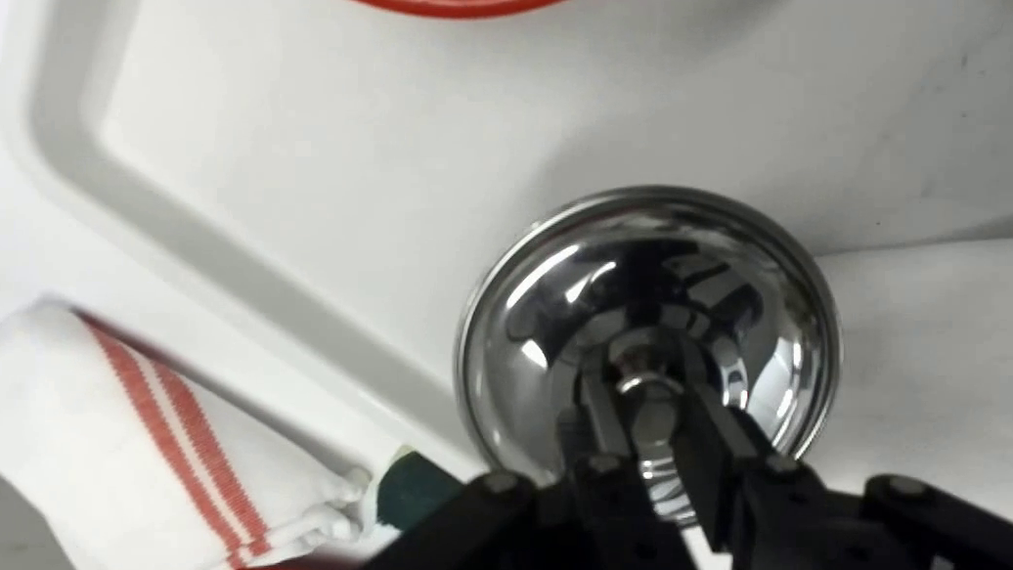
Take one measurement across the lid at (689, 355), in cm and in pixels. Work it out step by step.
True size ≈ 9.4 cm
Edge pixels: (474, 295), (831, 395)
Size in pixels = sqrt((831 - 474)^2 + (395 - 295)^2) = 371 px
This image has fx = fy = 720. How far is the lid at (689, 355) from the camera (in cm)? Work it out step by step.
Depth = focal length * true size / size in pixels = 720 * 9.4 / 371 = 18.2 cm
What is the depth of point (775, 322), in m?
0.177
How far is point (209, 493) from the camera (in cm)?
32.3
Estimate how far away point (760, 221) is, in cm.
17.1
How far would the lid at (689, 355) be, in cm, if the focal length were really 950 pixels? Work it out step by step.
Depth = focal length * true size / size in pixels = 950 * 9.4 / 371 = 24.1 cm
